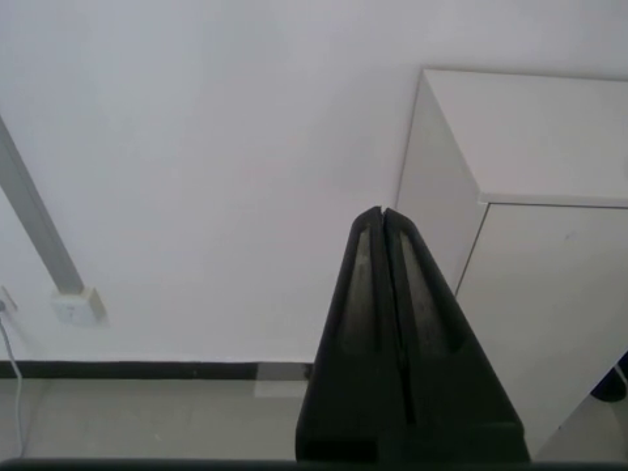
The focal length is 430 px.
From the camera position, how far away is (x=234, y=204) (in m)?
0.768

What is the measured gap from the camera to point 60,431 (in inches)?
41.16

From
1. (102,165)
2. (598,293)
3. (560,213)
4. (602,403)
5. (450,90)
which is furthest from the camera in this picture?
(602,403)

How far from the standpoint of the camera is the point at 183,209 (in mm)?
777

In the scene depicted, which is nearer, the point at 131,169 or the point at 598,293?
the point at 598,293

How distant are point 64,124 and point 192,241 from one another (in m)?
0.276

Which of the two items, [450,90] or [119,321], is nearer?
[450,90]

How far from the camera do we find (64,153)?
2.315ft

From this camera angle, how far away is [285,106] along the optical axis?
0.649 m

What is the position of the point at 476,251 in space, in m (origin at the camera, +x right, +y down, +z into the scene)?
(0.157, 0.016, 0.403)

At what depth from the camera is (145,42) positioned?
596mm

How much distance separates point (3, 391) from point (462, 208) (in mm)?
1212

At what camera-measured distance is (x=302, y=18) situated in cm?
57.1

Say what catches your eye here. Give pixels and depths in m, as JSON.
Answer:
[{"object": "door", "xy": [585, 301], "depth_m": 0.467}]

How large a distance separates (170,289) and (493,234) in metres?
0.711

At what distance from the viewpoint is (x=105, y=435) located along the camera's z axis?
1.041 metres

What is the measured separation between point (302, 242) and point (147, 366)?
571mm

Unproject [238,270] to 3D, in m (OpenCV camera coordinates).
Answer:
(-0.152, 0.070, 0.875)
